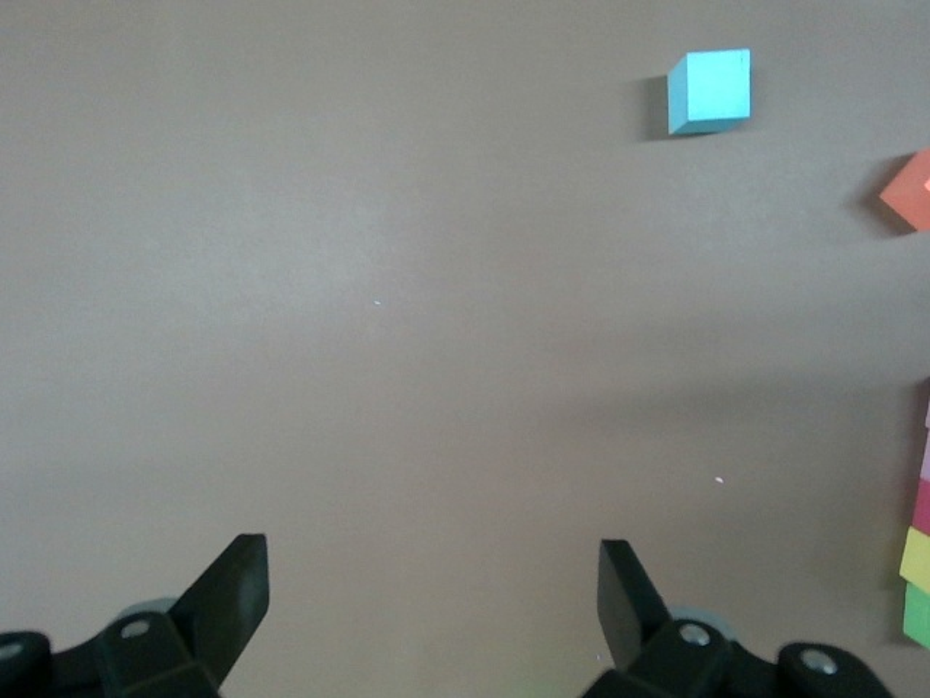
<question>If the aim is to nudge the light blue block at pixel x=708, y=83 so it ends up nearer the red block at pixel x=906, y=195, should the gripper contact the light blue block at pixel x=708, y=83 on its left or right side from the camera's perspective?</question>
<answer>left</answer>
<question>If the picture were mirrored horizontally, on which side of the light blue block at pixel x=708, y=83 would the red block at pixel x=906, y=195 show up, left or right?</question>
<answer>left</answer>
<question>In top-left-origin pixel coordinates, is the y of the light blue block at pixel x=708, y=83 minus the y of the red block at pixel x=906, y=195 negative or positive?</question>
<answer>negative</answer>
